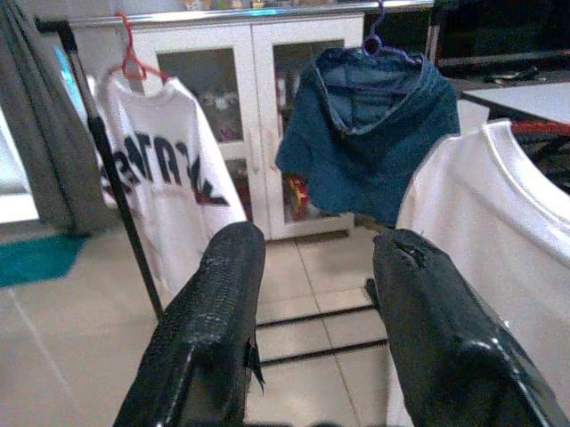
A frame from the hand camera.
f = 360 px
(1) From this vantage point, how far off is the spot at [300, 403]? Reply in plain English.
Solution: The depth is 94.5 centimeters.
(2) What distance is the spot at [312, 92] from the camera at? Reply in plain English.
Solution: The spot at [312, 92] sits about 80.3 centimeters away.
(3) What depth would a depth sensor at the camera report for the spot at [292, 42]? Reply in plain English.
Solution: Its depth is about 110.4 centimeters.
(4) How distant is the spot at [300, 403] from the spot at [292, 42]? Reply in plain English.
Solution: Somewhere around 103.1 centimeters.
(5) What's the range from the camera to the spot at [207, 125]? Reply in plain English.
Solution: That's 60.2 centimeters.
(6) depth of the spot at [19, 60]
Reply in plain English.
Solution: It's roughly 116.9 centimeters from the lens.
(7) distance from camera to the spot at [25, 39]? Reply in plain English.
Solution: About 114.3 centimeters from the camera.
